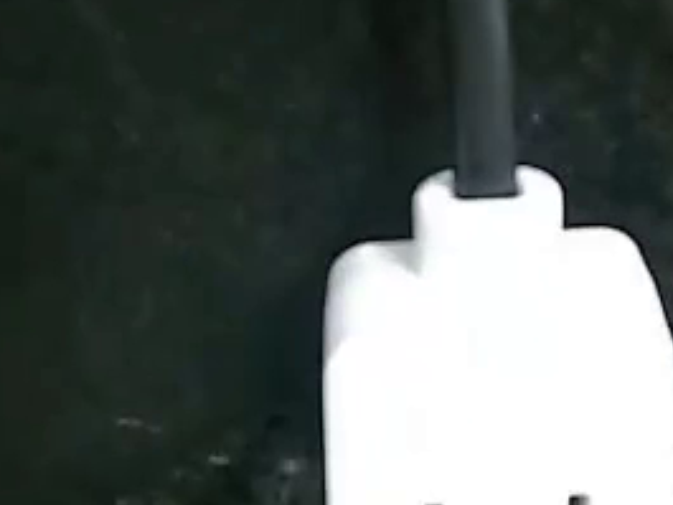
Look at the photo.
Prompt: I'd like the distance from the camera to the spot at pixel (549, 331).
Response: 88 mm

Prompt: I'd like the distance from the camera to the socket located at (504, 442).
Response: 87 mm

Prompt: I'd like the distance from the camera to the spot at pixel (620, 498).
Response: 88 mm

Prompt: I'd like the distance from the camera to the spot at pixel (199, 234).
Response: 103 mm

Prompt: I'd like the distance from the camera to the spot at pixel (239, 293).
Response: 105 mm

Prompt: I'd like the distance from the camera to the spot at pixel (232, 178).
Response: 101 mm

